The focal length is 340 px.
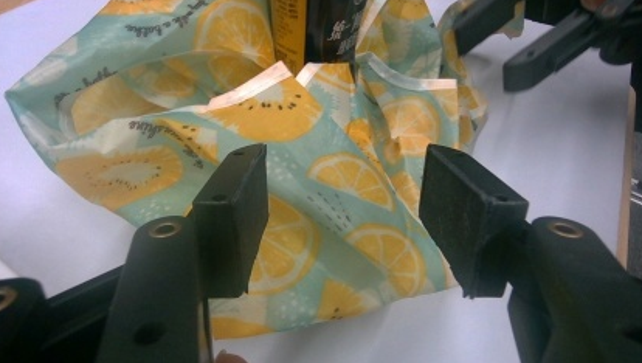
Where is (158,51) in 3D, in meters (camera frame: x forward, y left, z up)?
(0.143, 0.069, 0.055)

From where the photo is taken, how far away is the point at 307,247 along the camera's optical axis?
0.387 feet

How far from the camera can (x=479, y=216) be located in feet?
0.247

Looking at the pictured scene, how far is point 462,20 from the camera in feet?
0.649

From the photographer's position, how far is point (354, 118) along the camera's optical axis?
174 millimetres

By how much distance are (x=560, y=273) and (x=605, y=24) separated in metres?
0.166

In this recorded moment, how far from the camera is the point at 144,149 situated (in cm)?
10.6

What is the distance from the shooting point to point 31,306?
0.193 ft

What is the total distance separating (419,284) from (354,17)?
0.430ft

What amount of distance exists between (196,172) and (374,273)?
0.070m

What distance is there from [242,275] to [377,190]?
64 millimetres

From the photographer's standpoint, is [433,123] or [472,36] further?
[472,36]

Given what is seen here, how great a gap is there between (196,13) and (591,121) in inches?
11.81

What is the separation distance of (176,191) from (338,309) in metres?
0.070

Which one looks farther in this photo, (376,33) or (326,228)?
(376,33)

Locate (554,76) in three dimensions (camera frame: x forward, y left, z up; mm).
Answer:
(300, -211, 95)

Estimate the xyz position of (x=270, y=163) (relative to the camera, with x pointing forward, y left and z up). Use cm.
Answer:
(11.1, 1.7, 0.6)

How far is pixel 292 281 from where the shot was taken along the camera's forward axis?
0.112m

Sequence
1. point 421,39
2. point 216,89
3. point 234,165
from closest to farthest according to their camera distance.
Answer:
point 234,165 < point 216,89 < point 421,39

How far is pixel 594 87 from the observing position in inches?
11.51

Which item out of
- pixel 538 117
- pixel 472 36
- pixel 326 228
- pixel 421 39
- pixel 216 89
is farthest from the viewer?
pixel 538 117

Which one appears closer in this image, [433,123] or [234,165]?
[234,165]

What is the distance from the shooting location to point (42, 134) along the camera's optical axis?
0.109m
